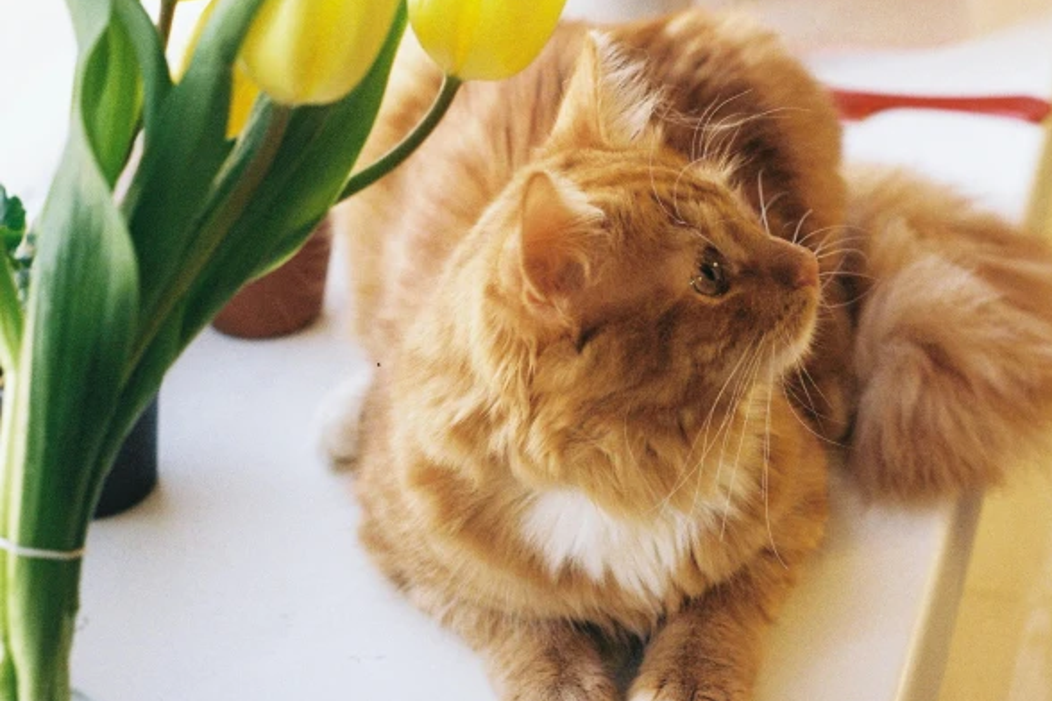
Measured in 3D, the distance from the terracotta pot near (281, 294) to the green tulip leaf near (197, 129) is 38.9 cm.
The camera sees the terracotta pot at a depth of 110.3 cm.
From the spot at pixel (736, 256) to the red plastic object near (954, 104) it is 34.2 cm.
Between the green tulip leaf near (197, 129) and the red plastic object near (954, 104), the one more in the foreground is the green tulip leaf.
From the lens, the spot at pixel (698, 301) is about 91.6 cm away.
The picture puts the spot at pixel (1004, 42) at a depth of 130.8 cm.
